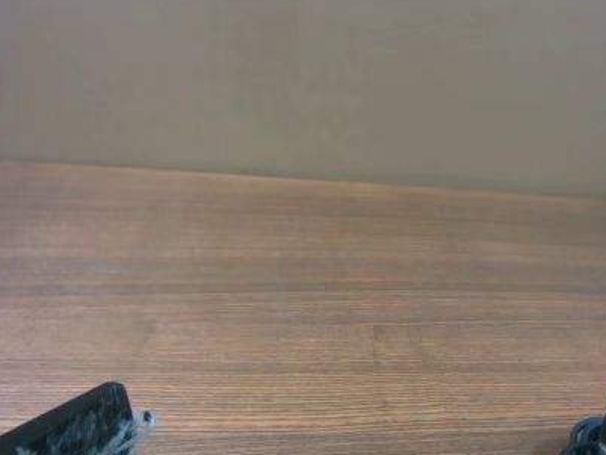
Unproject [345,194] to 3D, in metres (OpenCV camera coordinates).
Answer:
(0.053, -0.040, 0.595)

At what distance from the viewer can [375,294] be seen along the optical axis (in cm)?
42.1

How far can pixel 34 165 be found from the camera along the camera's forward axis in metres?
0.607

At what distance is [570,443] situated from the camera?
0.285 meters

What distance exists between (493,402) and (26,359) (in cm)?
31.0

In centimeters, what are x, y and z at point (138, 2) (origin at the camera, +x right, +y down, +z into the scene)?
(-16.9, -23.5, 54.3)

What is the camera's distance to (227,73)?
22.78 inches

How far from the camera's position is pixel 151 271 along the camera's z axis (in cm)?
43.6

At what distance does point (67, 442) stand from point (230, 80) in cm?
54.3

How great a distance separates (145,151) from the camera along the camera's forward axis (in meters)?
0.623

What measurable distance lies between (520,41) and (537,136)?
0.126m

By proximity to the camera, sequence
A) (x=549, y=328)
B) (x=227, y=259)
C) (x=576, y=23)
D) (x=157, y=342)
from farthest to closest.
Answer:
(x=576, y=23)
(x=227, y=259)
(x=549, y=328)
(x=157, y=342)

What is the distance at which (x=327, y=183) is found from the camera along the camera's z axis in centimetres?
61.7

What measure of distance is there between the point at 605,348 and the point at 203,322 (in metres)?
0.322

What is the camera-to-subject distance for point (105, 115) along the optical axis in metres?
0.601

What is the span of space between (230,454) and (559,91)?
56.0 centimetres

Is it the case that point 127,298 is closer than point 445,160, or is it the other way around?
point 127,298

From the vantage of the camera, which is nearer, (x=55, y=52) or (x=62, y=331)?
(x=62, y=331)

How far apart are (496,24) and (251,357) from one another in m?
0.463

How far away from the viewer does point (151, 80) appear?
583mm

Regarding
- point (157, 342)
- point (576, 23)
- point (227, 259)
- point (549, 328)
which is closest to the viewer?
point (157, 342)

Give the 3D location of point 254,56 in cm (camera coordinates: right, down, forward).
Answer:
(-5.2, -19.2, 56.9)
